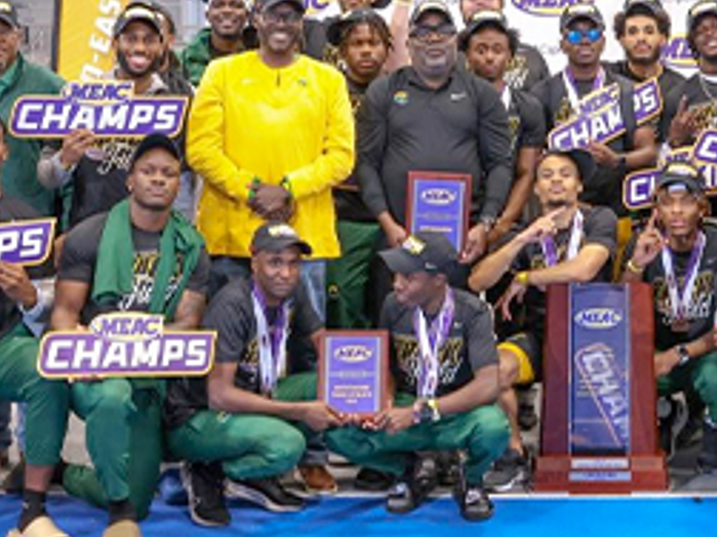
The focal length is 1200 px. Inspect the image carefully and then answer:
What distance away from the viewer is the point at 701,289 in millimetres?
5401

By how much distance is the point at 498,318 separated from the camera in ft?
18.6

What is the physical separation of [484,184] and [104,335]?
2.02m

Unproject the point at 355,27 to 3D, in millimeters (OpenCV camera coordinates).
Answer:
(-8, -1195, 5926)

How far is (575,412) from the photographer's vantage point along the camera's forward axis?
17.1 feet

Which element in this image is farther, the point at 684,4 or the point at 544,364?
the point at 684,4

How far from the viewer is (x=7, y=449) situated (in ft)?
19.4

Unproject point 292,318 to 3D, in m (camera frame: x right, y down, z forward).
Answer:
(-0.27, 0.21, 5.09)

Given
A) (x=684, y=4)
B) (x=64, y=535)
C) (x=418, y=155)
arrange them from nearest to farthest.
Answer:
(x=64, y=535) → (x=418, y=155) → (x=684, y=4)

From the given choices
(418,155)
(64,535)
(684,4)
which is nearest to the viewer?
(64,535)

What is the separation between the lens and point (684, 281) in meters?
5.40

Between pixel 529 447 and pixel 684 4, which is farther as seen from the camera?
pixel 684 4

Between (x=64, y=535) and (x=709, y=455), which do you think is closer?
(x=64, y=535)

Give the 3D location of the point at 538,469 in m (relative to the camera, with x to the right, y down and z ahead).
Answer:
(0.79, 0.88, 5.26)

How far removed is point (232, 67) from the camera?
5313 mm

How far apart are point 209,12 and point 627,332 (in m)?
2.52

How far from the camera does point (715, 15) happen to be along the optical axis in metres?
6.09

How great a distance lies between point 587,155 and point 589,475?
158 cm

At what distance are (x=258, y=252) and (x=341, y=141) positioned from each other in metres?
0.75

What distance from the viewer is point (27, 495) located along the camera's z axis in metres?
4.78

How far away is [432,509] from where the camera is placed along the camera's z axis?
503 centimetres

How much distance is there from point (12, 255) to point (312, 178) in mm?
1244

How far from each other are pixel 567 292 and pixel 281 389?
1.29 meters
